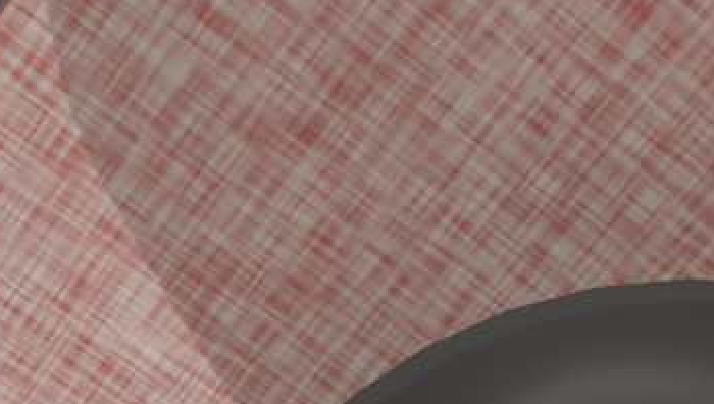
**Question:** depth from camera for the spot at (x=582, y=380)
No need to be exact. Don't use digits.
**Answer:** twenty-three centimetres

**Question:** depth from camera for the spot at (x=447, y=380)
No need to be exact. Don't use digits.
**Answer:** twenty-one centimetres

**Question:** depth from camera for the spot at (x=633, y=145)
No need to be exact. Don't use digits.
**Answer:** twenty-two centimetres

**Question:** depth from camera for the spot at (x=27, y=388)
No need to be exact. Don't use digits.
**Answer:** twenty-five centimetres

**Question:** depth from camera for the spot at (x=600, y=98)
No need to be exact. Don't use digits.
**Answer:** twenty-two centimetres

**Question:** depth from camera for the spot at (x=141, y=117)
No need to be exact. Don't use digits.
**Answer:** twenty-three centimetres

